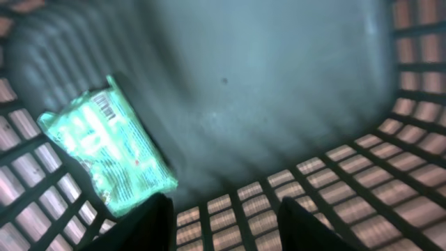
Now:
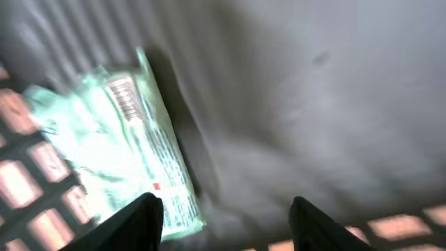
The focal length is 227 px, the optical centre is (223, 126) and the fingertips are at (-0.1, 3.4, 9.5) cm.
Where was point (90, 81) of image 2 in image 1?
[78, 100]
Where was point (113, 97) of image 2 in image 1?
[95, 106]
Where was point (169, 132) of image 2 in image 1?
[135, 124]
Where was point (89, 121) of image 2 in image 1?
[83, 127]
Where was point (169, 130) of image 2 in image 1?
[135, 123]
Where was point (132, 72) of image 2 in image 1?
[106, 89]
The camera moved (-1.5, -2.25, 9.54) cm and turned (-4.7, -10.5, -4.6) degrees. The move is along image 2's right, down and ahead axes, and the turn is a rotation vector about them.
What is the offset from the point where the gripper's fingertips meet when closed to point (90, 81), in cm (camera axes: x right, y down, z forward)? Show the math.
In image 1: (78, 100)
Lens distortion: small
Corrected for the turn = (78, 100) rotated by (4.7, 10.5, 4.6) degrees = (132, 75)
Shift in x = 132 - 90 = 42 px
Pixels from centre = 132 - 223 = -91 px
Depth = (focal length × move right - pixels from centre × move ahead) / shift = (227 × (-1.5) - (-91) × 9.54) / 42 = (-340.5 - (-868.14)) / 42 = 527.64 / 42 = 12.6 cm
Right of the camera = (x - centre x) × depth / focal length = (90 - 223) × 12.6 / 227 = -7.4 cm
Down from the camera = (y - centre y) × depth / focal length = (81 - 126) × 12.6 / 227 = -2.5 cm
From the fingertips = (right, down, depth) - fingertips = (-7.4, -2.5, 12.6) - (-0.1, 3.4, 9.5) = (-7.3, -5.9, 3.1) cm
Would the fingertips close on that exact spot? no
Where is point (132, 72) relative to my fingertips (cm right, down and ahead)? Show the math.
In image 1: (106, 89)
Lens distortion: small, but there's too little parallax to triangulate reliably
Depth by eye ≈ 13.0 cm
Right of the camera = (x - centre x) × depth / focal length = (132 - 223) × 13.0 / 227 = -5.2 cm
Down from the camera = (y - centre y) × depth / focal length = (72 - 126) × 13.0 / 227 = -3.1 cm
From the fingertips = (right, down, depth) - fingertips = (-5.2, -3.1, 13.0) - (-0.1, 3.4, 9.5) = (-5.1, -6.5, 3.5) cm
Would the fingertips close on that exact spot? no
